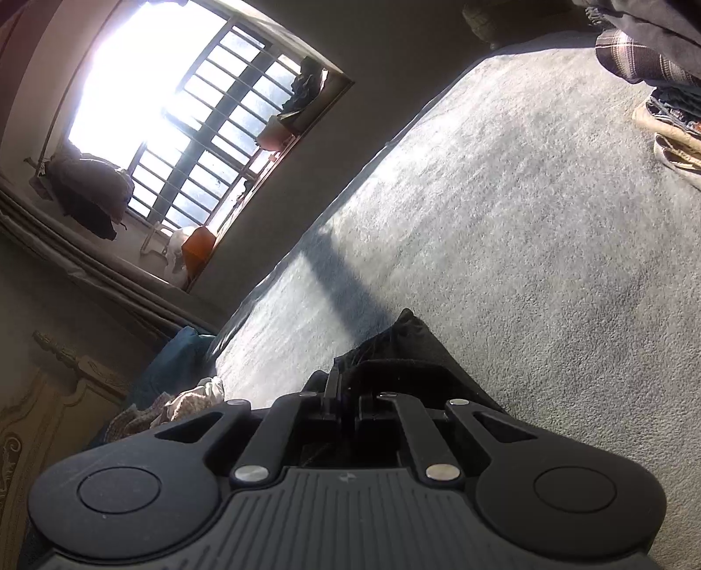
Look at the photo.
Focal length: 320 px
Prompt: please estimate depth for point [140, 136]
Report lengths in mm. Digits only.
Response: 1743

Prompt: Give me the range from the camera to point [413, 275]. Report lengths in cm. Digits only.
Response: 39.9

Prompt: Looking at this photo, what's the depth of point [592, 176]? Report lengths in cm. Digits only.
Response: 24.1

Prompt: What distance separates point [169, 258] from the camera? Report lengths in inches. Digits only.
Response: 74.0

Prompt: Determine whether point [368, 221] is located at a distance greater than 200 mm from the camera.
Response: Yep.

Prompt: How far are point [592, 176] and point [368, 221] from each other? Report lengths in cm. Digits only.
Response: 40.2

